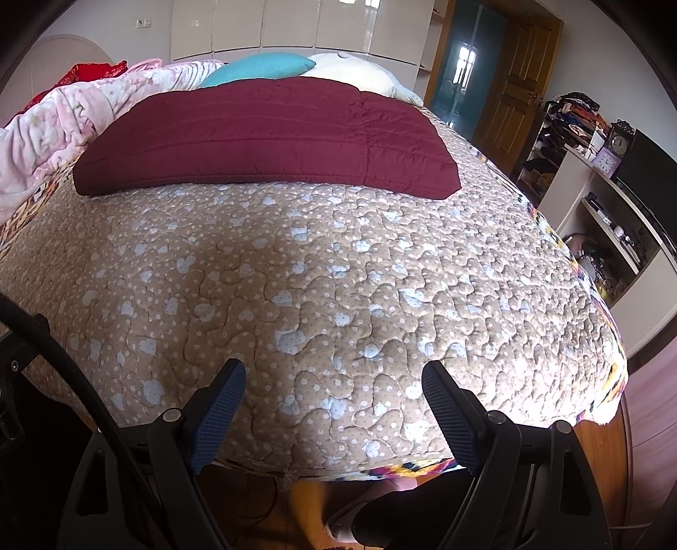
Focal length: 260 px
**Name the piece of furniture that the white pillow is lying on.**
the bed

**What's the depth of the dark red quilted garment seen at (271, 138) in this frame (centimetres)? Return JSON.**
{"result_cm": 21.2}

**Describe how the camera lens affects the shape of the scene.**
The wide-angle lens bends the scene, making straight edges look curved.

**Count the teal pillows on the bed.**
There is one teal pillow.

